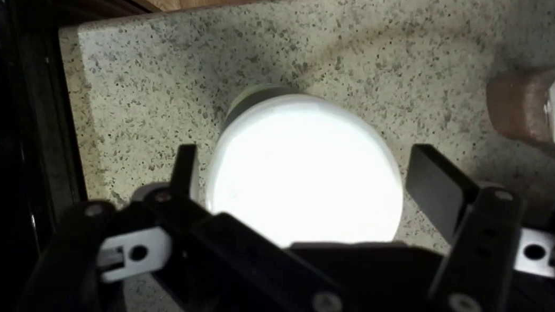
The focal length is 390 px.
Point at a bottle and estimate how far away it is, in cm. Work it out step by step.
Pixel: (528, 92)
Edges: (528, 69), (528, 143)
Size in the image = 143 - 69 = 74 px
Real size: about 6.2 cm
Depth = focal length * real size / size in the image = 390 * 6.2 / 74 = 32.7 cm
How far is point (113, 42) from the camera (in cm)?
36.4
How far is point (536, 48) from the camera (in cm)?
35.9
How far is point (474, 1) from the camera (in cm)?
35.4
